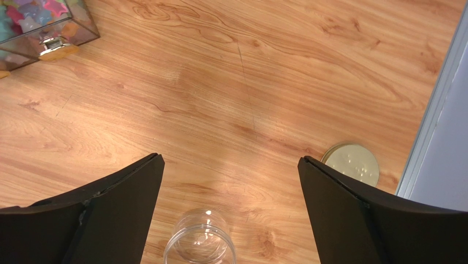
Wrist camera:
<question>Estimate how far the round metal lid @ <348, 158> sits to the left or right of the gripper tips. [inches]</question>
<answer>6.4 inches to the right</answer>
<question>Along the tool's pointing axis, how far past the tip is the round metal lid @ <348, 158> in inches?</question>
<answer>3.8 inches</answer>
